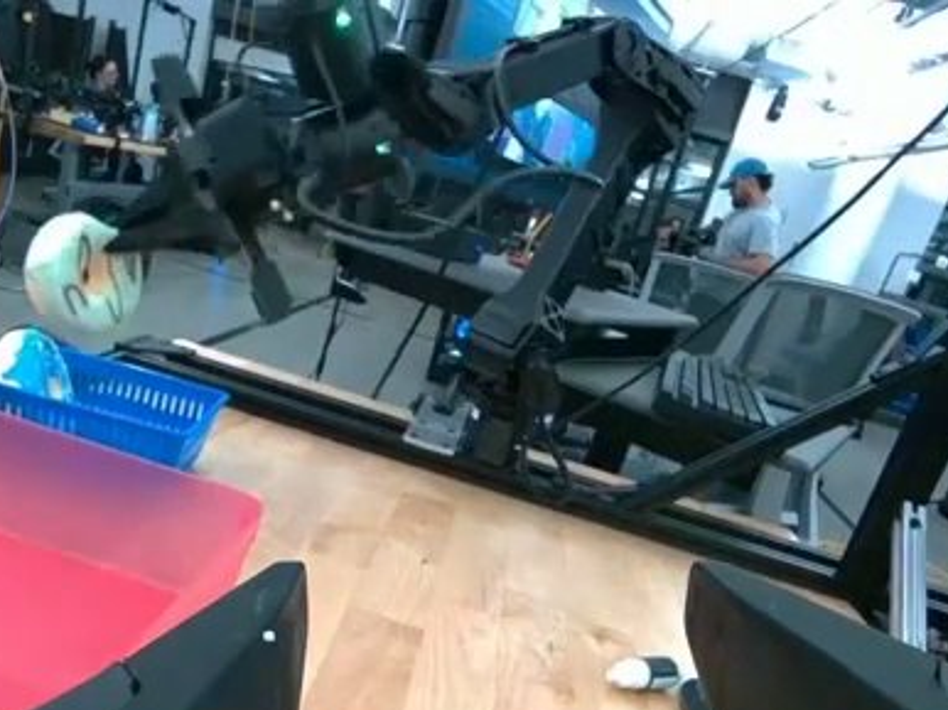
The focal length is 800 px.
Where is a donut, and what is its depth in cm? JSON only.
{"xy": [77, 271], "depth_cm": 50.3}
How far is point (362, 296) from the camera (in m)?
1.316
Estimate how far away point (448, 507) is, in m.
0.676
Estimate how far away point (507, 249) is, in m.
1.329
